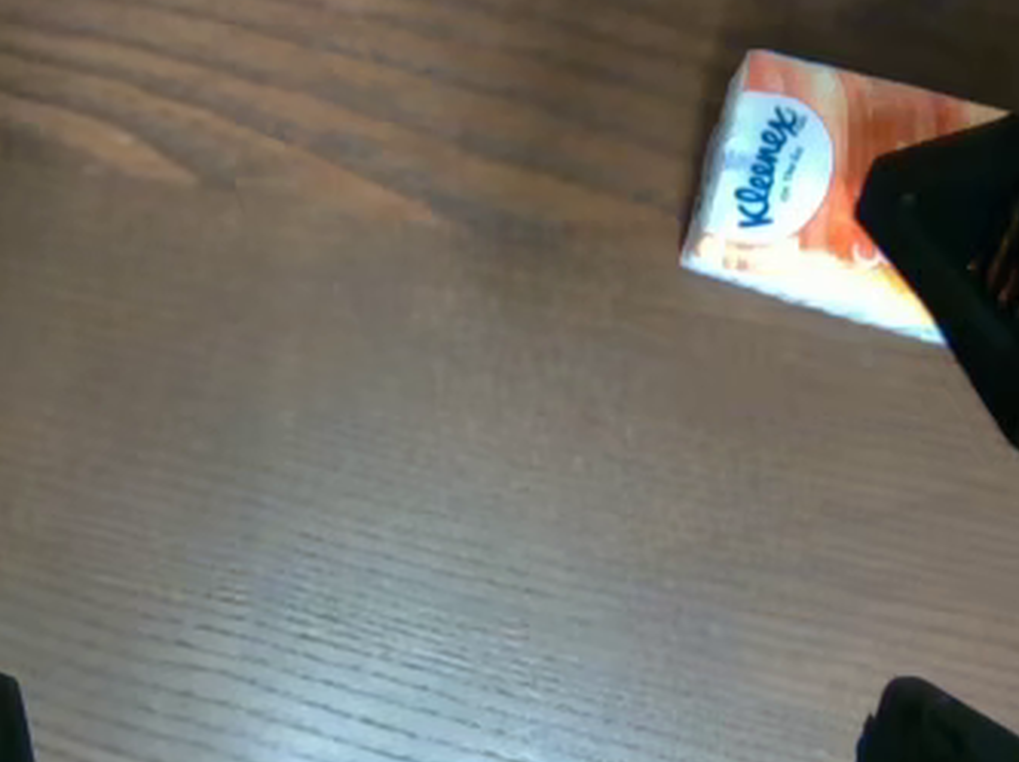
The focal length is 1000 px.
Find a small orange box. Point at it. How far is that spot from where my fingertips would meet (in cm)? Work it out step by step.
Where the fingertips would meet: pixel (428, 734), depth ≈ 9.5 cm
Small orange box: pixel (815, 117), depth ≈ 23.1 cm
Ahead = object depth − fingertip depth = 23.1 − 9.5 = 13.6 cm
Right of the fingertips ≈ 8.9 cm
Down from the fingertips ≈ -9.5 cm
Straight-line distance = √(ahead² + right² + down²) = √(13.6² + 8.9² + (-9.5)²) = 18.8 cm
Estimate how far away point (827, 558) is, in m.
0.262
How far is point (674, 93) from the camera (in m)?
0.266
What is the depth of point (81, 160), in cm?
28.4
